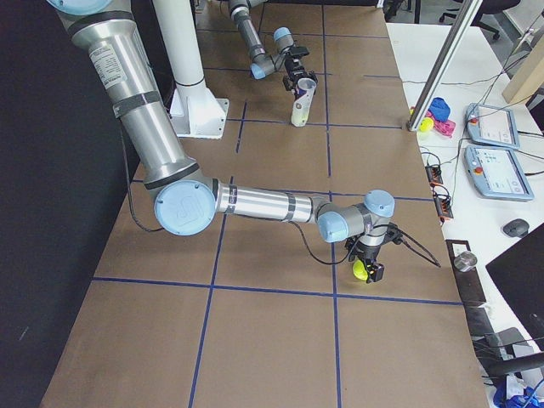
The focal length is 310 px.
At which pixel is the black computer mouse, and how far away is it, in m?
(515, 227), 1.238 m
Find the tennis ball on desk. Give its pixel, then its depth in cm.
(427, 125), 155.0 cm
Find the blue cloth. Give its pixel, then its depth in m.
(439, 109), 1.671 m
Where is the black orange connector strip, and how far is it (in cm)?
(443, 204), 128.8 cm
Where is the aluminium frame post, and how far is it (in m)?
(462, 21), 1.035 m
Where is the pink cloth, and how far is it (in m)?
(447, 127), 1.581 m
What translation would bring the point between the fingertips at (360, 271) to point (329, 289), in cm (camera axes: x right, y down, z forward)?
-10.1, 5.9, 0.5
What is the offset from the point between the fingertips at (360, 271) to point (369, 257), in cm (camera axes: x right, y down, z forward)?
-0.6, -6.4, -10.6
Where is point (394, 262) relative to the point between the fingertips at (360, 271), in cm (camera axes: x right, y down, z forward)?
13.4, -1.8, 6.0
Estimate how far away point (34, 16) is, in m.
0.782
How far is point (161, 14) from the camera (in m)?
1.052
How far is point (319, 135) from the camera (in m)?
1.430
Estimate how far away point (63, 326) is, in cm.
105.0
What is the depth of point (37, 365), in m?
0.953
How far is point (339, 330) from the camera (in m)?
0.951
